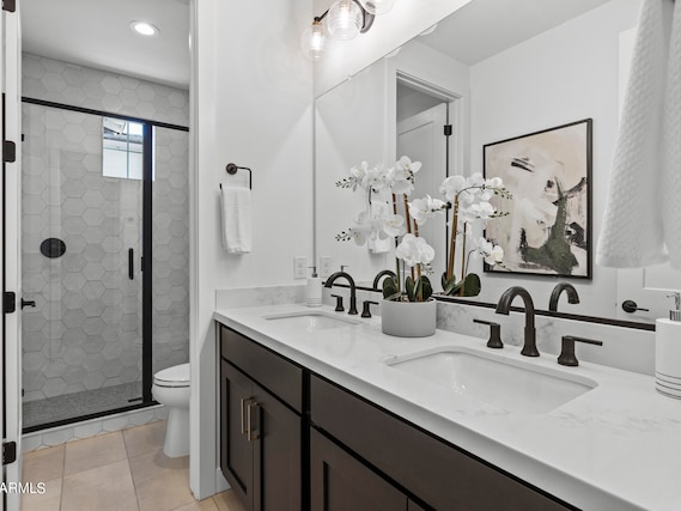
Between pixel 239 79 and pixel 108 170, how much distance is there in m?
1.50

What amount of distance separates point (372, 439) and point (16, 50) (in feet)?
6.54

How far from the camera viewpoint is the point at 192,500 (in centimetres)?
178

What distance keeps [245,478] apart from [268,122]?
1568mm

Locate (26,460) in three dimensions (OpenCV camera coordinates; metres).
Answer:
(-1.66, 1.08, 2.14)

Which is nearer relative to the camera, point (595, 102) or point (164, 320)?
point (595, 102)

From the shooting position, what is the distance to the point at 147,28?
2.36 meters

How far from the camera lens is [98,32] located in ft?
7.80

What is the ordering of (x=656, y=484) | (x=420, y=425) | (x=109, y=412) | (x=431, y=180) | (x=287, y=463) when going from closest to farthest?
(x=656, y=484) → (x=420, y=425) → (x=287, y=463) → (x=431, y=180) → (x=109, y=412)

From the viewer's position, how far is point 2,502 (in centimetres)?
151

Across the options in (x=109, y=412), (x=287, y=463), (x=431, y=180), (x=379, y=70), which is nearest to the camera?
(x=287, y=463)

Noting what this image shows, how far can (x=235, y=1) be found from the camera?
1871 mm

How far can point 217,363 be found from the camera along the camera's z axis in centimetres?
182

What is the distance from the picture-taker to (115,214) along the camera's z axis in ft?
9.38

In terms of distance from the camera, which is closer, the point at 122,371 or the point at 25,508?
the point at 25,508

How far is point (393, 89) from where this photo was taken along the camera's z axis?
1.69 meters

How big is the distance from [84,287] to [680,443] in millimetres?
3186

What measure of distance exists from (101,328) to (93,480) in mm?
1204

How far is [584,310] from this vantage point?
1025 mm

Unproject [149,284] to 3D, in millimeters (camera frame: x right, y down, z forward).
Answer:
(-1405, 211, 2955)

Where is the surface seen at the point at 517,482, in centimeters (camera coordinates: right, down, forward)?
(25, 32, 57)

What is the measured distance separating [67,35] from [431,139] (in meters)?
2.33

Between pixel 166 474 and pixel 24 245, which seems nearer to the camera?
pixel 166 474
